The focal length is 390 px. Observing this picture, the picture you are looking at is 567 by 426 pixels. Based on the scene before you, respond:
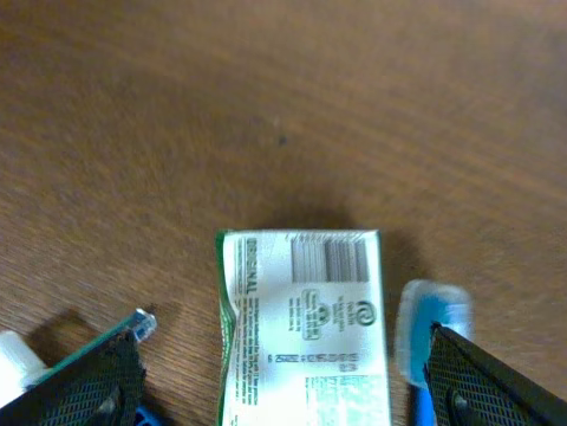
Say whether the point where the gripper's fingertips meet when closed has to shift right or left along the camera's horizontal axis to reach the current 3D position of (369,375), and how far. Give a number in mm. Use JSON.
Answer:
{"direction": "right", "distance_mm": 27}

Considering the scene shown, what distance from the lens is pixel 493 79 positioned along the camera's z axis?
18.1 centimetres

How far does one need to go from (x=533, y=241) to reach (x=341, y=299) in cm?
9.6

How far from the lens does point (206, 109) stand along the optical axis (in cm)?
17.3

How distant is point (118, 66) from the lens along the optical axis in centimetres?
17.7

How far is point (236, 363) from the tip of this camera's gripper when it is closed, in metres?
0.031

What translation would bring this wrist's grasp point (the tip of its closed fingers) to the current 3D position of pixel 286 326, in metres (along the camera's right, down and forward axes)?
(0.001, 0.002, 0.026)

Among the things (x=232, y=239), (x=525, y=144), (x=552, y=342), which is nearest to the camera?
(x=232, y=239)

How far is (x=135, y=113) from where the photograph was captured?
0.562ft

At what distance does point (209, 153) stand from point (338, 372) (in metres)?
0.102

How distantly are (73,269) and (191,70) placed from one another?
0.100m

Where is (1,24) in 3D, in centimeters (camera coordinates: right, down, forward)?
(-13.3, -8.9, 18.1)

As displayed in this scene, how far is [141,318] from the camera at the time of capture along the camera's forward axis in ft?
0.476

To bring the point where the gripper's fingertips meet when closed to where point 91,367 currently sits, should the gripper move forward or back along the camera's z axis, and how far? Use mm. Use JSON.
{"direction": "back", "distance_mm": 22}

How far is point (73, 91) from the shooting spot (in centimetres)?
17.3

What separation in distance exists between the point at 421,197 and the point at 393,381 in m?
0.076

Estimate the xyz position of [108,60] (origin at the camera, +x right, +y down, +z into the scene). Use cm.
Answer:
(-8.1, -7.0, 17.8)

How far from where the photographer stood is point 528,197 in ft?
0.547

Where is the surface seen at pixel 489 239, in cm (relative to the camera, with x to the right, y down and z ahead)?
(8.8, 1.1, 16.1)

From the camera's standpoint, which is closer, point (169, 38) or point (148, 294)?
point (148, 294)

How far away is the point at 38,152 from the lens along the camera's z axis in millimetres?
166

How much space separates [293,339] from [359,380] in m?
0.025

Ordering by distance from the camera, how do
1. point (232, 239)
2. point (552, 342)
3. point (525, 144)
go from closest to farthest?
1. point (232, 239)
2. point (552, 342)
3. point (525, 144)

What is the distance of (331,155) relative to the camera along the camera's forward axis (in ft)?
0.554

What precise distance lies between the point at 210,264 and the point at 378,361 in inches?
2.90

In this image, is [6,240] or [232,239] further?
[6,240]

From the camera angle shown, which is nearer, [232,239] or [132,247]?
[232,239]
